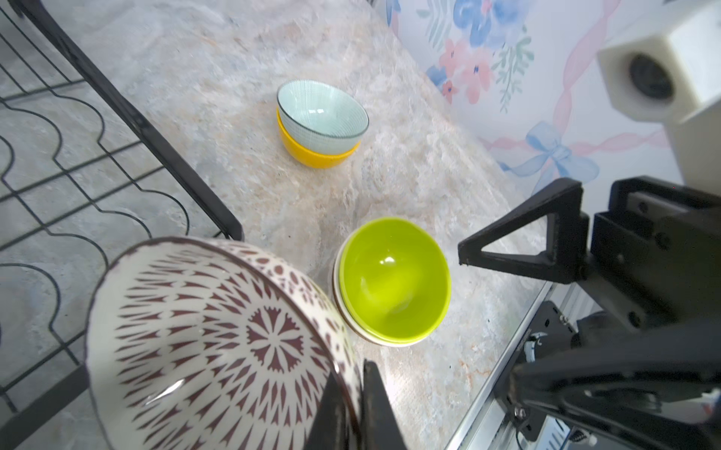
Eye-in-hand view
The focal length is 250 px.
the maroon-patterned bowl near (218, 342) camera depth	11.7 cm.
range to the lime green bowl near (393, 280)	28.5 cm.
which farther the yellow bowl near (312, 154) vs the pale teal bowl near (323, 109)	The pale teal bowl.
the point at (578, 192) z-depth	15.8 cm.
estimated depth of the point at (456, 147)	49.5 cm.
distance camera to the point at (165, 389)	10.8 cm.
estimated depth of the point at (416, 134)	46.6 cm.
